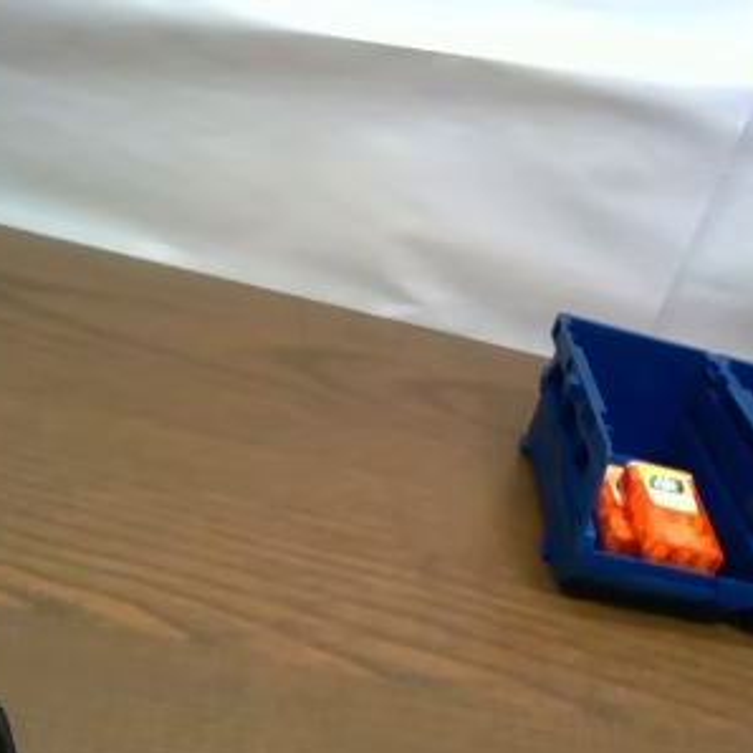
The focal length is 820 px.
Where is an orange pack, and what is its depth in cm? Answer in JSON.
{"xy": [673, 529], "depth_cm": 38.1}
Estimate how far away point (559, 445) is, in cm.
42.2
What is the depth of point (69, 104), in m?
0.529
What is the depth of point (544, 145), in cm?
52.8
